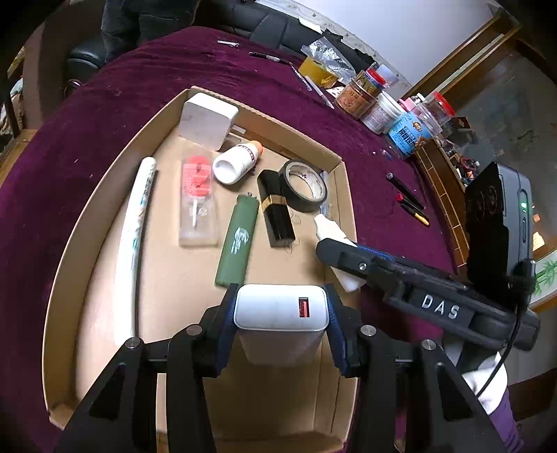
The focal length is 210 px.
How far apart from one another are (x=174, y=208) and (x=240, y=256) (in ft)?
0.215

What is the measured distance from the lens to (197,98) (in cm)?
15.6

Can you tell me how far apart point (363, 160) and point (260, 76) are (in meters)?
0.258

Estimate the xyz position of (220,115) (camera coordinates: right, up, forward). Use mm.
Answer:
(-51, 105, 163)

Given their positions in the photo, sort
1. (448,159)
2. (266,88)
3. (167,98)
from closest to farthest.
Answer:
(167,98)
(266,88)
(448,159)

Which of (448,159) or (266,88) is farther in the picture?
(448,159)

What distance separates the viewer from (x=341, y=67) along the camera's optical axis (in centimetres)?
96.6

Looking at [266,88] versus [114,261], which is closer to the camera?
[114,261]

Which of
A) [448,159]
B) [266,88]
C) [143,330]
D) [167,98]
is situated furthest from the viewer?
[448,159]

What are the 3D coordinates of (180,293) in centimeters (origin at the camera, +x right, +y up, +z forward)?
(-6.7, -4.0, 13.0)

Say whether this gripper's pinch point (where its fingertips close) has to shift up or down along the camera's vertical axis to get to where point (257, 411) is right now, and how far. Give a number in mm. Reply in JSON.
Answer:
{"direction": "down", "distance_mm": 94}

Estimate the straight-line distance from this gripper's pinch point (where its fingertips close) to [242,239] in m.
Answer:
0.049

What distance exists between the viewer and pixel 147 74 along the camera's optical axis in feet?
0.624

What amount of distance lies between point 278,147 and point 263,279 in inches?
5.99

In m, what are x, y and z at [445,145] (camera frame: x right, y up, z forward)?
(1.154, 0.622, 1.046)

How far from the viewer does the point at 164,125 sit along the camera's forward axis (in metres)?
0.160

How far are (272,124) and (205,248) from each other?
0.149 m

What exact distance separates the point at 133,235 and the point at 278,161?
0.174 m

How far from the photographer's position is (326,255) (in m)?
0.144

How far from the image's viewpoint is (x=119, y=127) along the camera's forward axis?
14.9cm

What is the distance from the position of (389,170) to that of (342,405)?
455 mm

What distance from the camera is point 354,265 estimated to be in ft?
0.413

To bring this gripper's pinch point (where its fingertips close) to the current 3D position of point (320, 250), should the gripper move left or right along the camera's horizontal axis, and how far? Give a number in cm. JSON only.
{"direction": "right", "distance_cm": 3.0}

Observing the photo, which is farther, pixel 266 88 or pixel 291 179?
pixel 266 88

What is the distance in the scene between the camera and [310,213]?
0.734 ft

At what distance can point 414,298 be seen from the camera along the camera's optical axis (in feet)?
0.259

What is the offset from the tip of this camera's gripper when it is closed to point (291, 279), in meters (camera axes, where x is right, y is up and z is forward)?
(0.011, -0.003, 0.049)
